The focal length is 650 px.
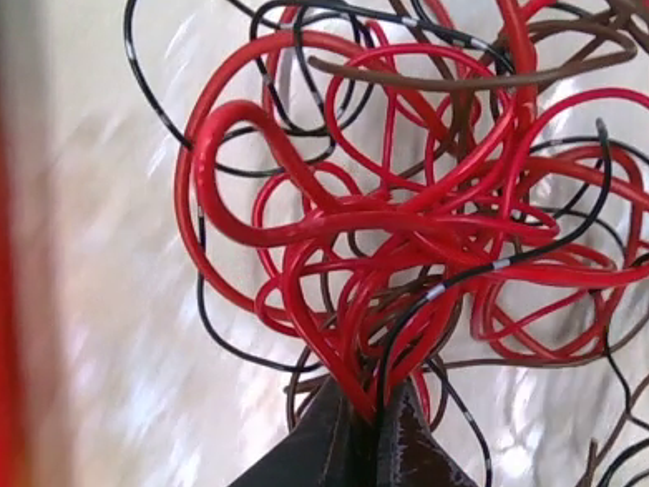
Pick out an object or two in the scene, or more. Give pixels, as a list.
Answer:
- cables (447, 213)

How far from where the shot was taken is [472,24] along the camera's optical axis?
18.2 centimetres

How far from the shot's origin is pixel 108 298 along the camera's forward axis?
0.201 metres

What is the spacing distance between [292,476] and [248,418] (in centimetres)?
11.4

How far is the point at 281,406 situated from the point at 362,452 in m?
0.101

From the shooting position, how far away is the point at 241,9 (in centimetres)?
18.9

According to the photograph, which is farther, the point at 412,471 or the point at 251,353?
the point at 251,353

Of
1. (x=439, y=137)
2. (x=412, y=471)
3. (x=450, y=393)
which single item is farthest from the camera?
(x=450, y=393)

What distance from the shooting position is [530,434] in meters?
0.191

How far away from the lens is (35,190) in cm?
20.0

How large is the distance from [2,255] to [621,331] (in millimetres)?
184

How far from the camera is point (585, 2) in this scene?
174mm

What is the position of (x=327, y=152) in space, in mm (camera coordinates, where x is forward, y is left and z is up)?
(186, -1, 25)

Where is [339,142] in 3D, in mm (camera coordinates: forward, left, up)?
(175, -4, 27)

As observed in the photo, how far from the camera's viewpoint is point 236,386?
199mm

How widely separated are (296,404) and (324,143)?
0.256 feet

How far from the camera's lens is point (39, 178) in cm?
19.9

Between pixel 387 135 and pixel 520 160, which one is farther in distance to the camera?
pixel 387 135
